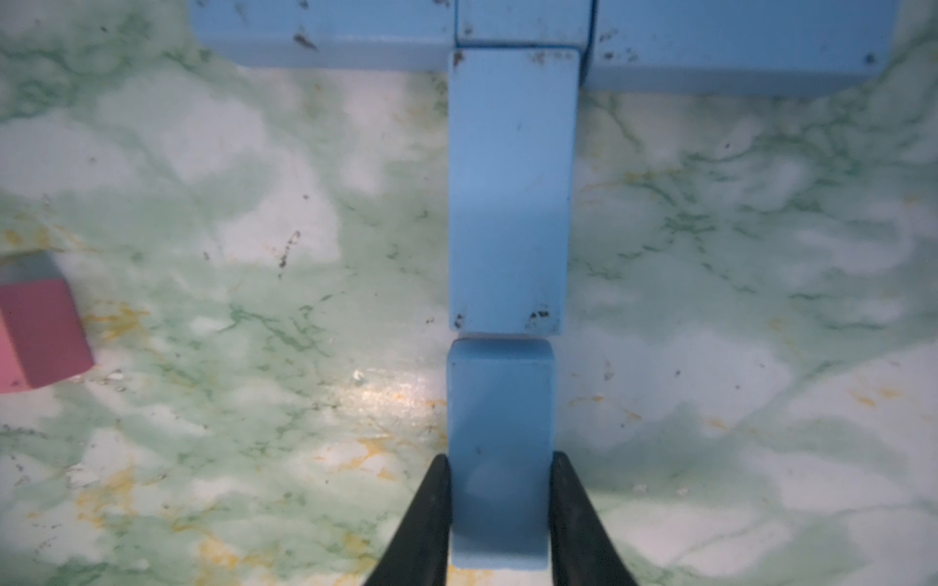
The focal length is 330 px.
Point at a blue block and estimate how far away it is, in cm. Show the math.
Pixel: (500, 401)
Edge pixels: (447, 453), (552, 454)
Apparent size = sqrt((552 - 447)**2 + (454 - 453)**2) = 105 px
Real size ~ 2.6 cm
Distance = focal length * real size / apparent size = 330 * 2.6 / 105 = 8.2 cm
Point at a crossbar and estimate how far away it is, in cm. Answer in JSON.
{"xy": [324, 30], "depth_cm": 7.5}
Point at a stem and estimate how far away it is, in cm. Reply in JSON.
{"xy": [508, 188], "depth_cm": 7.5}
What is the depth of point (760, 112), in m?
0.085
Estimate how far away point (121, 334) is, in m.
0.105
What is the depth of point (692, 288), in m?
0.094
